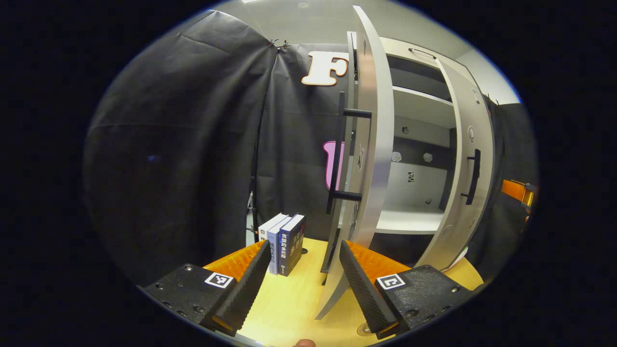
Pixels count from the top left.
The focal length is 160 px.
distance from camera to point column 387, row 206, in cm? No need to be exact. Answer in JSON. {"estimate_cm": 57}
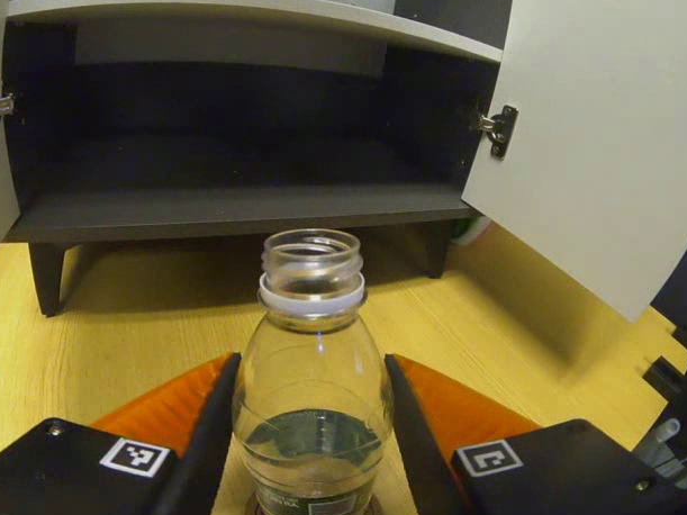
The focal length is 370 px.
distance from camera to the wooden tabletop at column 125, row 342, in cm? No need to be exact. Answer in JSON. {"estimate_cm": 27}
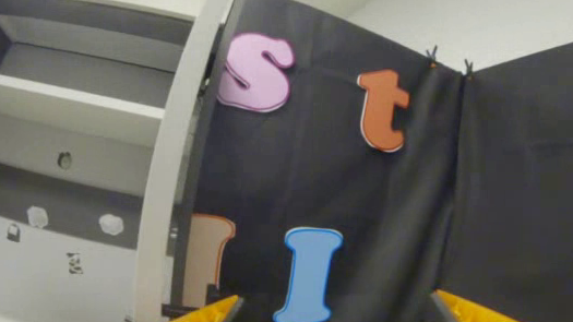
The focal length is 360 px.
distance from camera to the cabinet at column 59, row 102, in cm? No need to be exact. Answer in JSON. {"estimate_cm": 41}
